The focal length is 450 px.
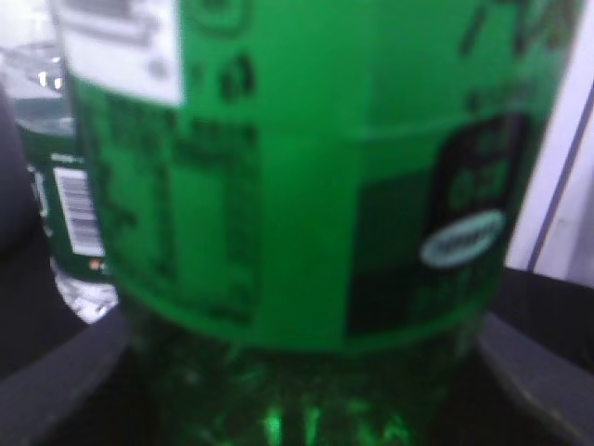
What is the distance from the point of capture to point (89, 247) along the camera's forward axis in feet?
0.503

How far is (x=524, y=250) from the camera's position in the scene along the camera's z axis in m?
0.210

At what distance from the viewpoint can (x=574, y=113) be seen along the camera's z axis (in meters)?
0.178

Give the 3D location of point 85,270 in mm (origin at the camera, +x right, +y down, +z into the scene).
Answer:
(-74, 22, 158)

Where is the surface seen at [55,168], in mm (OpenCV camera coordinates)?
(-75, -12, 142)

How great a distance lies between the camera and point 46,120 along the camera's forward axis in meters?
0.136

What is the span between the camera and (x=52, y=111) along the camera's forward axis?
0.443ft

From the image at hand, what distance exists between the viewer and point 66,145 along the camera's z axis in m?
0.137

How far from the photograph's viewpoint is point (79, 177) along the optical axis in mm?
142

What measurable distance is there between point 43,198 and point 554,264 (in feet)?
0.680

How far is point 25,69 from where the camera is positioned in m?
0.134

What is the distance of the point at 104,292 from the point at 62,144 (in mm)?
56

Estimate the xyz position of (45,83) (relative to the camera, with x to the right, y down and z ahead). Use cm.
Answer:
(-7.3, -3.6, 13.3)

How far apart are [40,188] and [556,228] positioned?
202 millimetres

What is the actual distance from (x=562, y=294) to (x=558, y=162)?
56 millimetres

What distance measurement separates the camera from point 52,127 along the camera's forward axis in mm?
136
